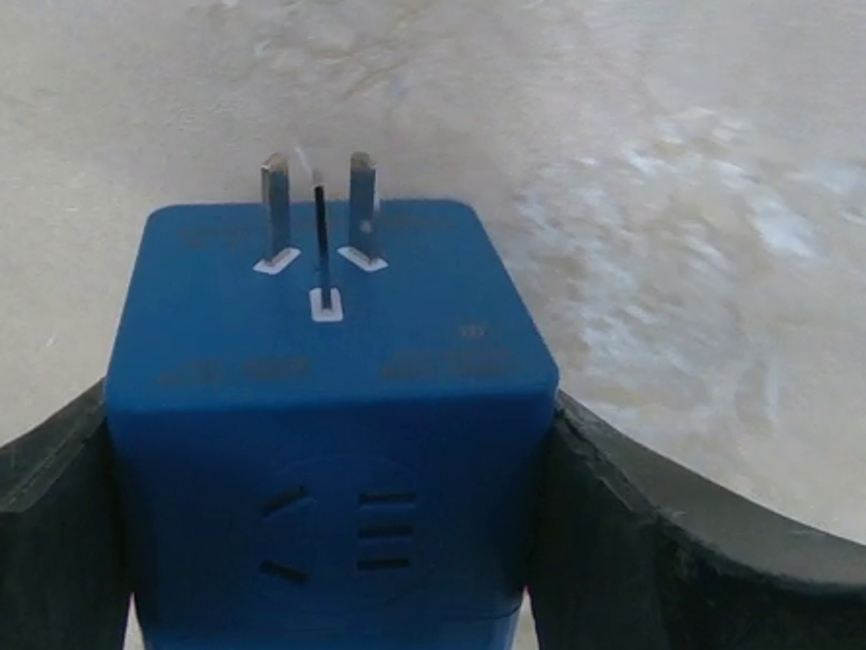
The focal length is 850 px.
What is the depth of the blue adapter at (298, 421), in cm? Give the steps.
Real span ≈ 5.7 cm
Opposite edges: (111, 437), (553, 401)
Span in the image = √((553 − 111)² + (437 − 401)²) = 443 px
Depth = focal length × real span ÷ span in the image = 850 × 5.7 ÷ 443 = 10.9 cm
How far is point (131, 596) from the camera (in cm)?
12.3
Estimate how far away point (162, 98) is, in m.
0.18
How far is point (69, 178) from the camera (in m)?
0.19
